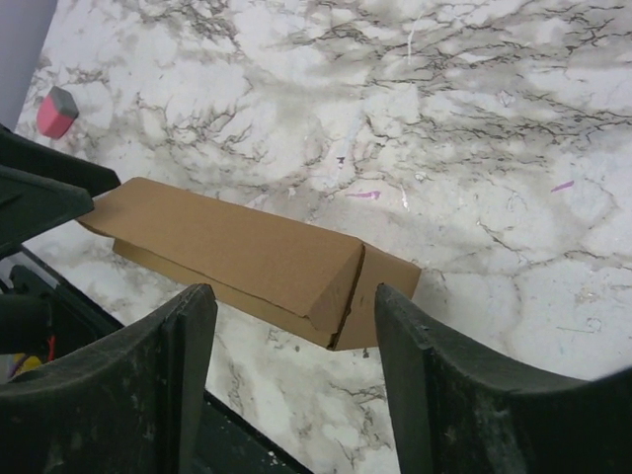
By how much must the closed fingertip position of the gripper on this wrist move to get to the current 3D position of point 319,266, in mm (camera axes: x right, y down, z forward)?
(9, -6, 49)

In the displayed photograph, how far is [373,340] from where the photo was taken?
233mm

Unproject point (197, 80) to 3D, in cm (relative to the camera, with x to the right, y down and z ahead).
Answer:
(-11.4, -15.0, 40.8)

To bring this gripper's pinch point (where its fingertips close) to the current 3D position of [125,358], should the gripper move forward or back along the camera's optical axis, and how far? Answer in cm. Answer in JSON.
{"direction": "back", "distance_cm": 6.7}

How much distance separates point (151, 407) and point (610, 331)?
230 mm

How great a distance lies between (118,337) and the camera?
97mm

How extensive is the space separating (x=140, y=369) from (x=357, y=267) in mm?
130

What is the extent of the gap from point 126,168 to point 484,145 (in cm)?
34.9

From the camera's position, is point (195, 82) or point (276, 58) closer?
point (276, 58)

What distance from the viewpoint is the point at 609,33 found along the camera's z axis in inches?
9.55

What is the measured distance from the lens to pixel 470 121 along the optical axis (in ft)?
0.90

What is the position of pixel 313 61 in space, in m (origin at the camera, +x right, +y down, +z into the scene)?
(-0.002, -0.140, 0.343)

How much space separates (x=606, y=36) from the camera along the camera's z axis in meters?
0.24

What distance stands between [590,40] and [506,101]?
0.174 ft

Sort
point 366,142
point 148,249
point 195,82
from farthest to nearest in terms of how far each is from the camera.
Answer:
point 195,82 → point 366,142 → point 148,249

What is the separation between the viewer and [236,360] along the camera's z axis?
33.7cm

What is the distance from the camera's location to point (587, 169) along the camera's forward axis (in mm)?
238

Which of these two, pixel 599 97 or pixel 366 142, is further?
pixel 366 142

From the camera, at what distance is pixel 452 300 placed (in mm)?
263

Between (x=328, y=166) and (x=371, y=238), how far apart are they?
66mm

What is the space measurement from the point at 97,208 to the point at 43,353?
0.28 meters

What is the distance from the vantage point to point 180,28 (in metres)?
0.43

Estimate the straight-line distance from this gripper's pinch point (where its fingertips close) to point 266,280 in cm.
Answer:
4.9

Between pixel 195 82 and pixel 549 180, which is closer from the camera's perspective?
pixel 549 180

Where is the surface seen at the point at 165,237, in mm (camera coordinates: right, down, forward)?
(-80, 0, 226)

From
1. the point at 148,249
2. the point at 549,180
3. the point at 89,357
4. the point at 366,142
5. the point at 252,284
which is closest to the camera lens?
the point at 89,357

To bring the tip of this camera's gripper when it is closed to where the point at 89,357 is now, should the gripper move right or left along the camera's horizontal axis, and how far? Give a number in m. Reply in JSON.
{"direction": "left", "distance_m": 0.037}
